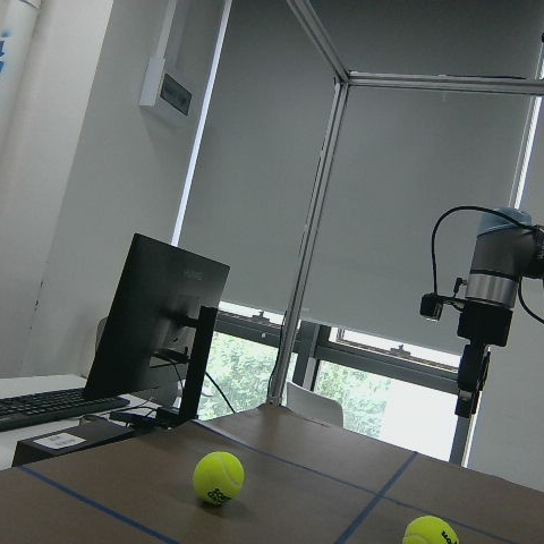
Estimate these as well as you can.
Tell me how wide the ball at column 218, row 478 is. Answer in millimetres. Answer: Around 67 mm, I'd say.
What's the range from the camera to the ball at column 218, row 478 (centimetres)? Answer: It's 69.6 cm away.
